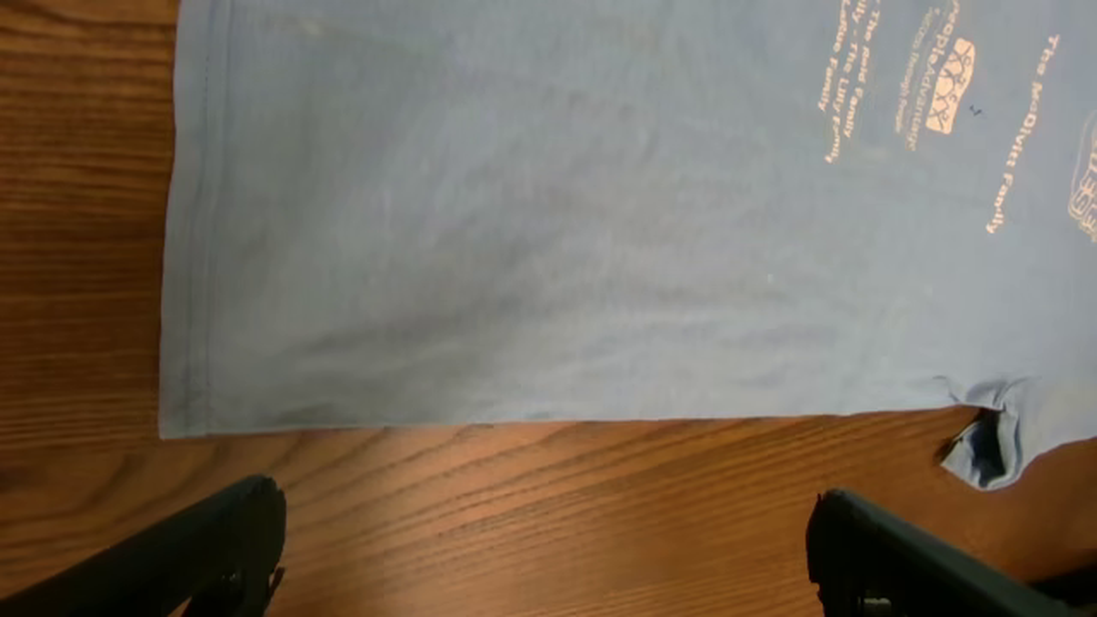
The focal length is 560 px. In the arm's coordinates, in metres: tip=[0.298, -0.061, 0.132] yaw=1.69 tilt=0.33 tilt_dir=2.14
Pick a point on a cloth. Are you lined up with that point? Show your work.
Cloth: pixel (542, 208)
Going straight down, the gripper lands at: (445, 287)
Offset right in the picture ≈ 0.040 m
Offset up in the picture ≈ 0.030 m
Picture right, in the arm's axes = (cos(yaw), sin(yaw)) = (cos(1.69), sin(1.69)) = (-0.119, 0.993)
Picture up, in the arm's axes = (-sin(yaw), cos(yaw)) = (-0.993, -0.119)
Move = offset right × picture right + offset up × picture up = 0.040 × (-0.119, 0.993) + 0.030 × (-0.993, -0.119) = (-0.035, 0.036) m
New position = tip + move = (0.298, -0.061) + (-0.035, 0.036) = (0.263, -0.025) m
Length of the move = √((-0.035)² + 0.036²) = 0.050 m
Lined up (within 0.02 m)? 0.050 ≥ 0.02, so no
